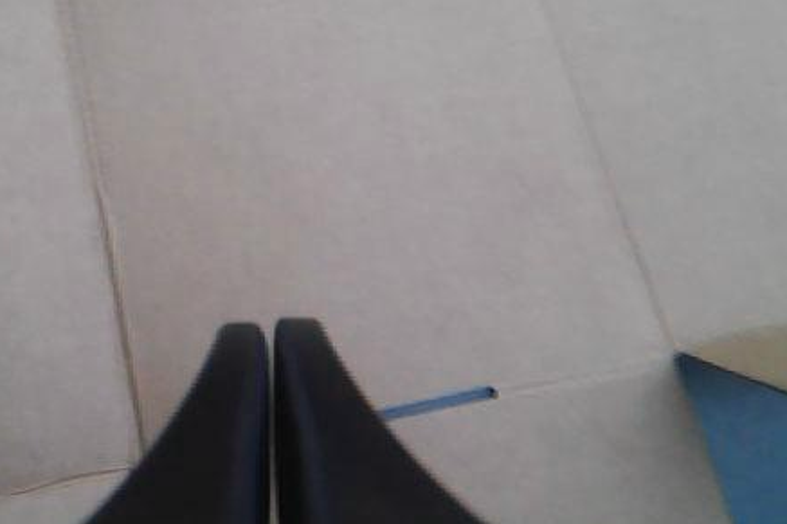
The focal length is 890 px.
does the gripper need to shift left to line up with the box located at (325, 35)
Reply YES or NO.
NO
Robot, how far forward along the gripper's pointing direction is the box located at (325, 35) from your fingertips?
0.215 m forward.
